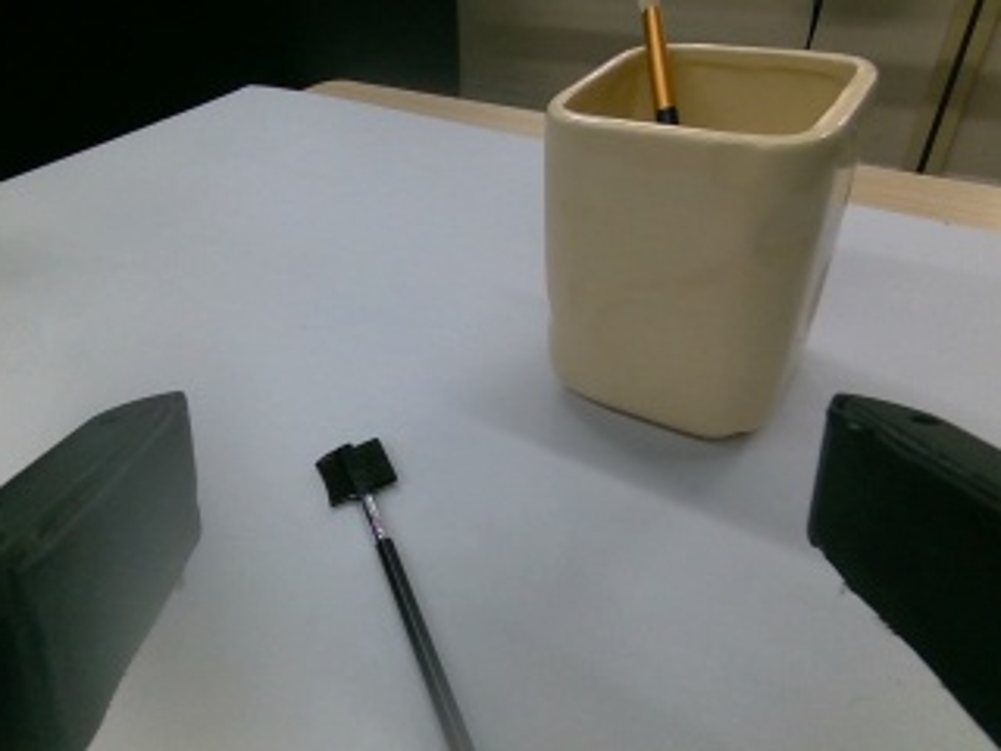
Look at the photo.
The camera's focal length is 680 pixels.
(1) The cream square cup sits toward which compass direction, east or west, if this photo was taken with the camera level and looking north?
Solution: East.
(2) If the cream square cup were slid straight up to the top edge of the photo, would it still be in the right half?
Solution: Yes.
